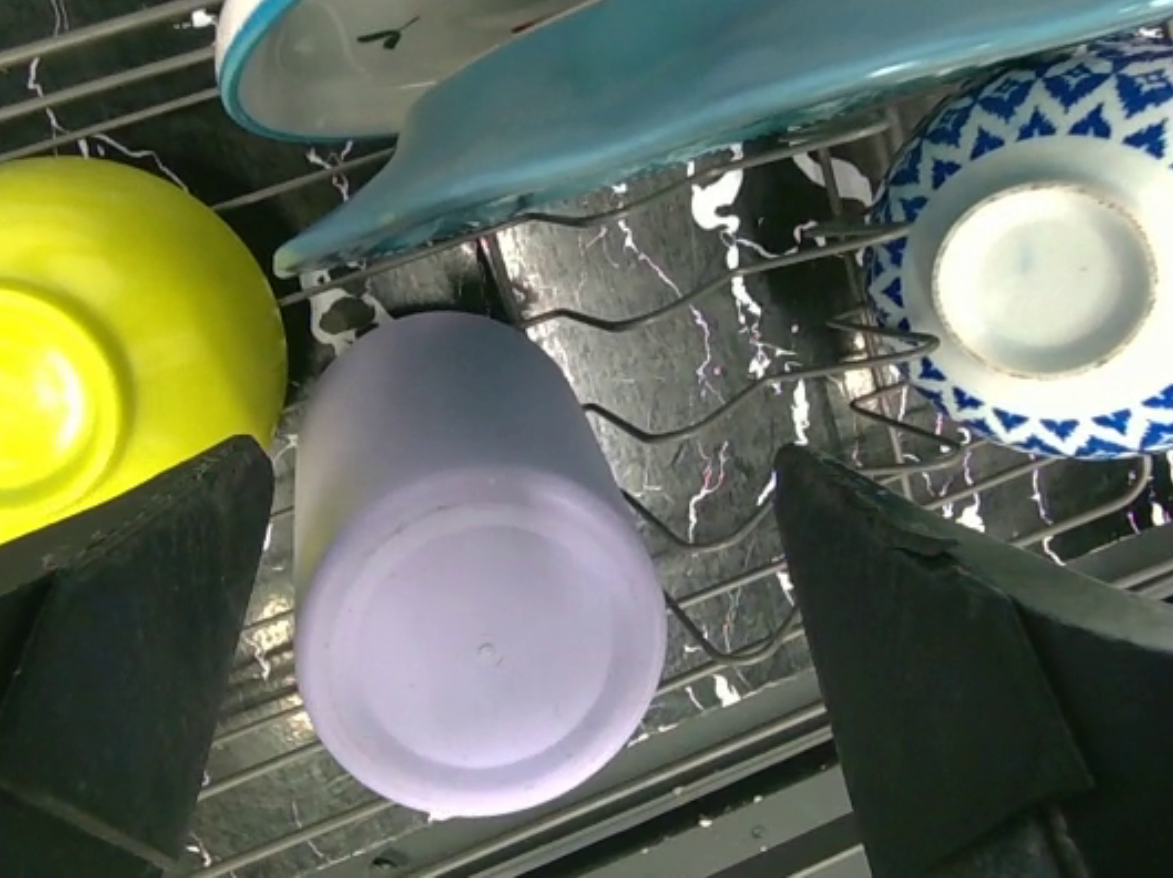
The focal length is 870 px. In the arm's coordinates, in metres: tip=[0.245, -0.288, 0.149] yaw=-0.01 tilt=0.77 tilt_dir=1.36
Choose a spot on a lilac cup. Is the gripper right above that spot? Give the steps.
Lilac cup: pixel (471, 590)
Spot straight below the gripper: (526, 466)
Gap right in the picture ≈ -0.011 m
Gap up in the picture ≈ -0.016 m
Picture right, in the arm's axes = (cos(yaw), sin(yaw)) = (cos(-0.01), sin(-0.01)) = (1.000, -0.010)
Picture up, in the arm's axes = (-sin(yaw), cos(yaw)) = (0.010, 1.000)
Move = gap right × picture right + gap up × picture up = -0.011 × (1.000, -0.010) + (-0.016) × (0.010, 1.000) = (-0.011, -0.016) m
New position = tip + move = (0.245, -0.288) + (-0.011, -0.016) = (0.234, -0.304) m
Distance to move = √((-0.011)² + (-0.016)²) = 0.019 m
Lined up (within 0.02 m)? 0.019 < 0.02, so yes
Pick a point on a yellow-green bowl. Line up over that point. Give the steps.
Yellow-green bowl: pixel (27, 349)
Spot straight below the gripper: (526, 466)
Gap right in the picture ≈ -0.098 m
Gap up in the picture ≈ 0.015 m
Picture right, in the arm's axes = (cos(yaw), sin(yaw)) = (cos(-0.01), sin(-0.01)) = (1.000, -0.010)
Picture up, in the arm's axes = (-sin(yaw), cos(yaw)) = (0.010, 1.000)
Move = gap right × picture right + gap up × picture up = -0.098 × (1.000, -0.010) + 0.015 × (0.010, 1.000) = (-0.098, 0.016) m
New position = tip + move = (0.245, -0.288) + (-0.098, 0.016) = (0.147, -0.272) m
Distance to move = √((-0.098)² + 0.016²) = 0.099 m
Lined up before the move (within 0.02 m)? 0.099 ≥ 0.02, so no
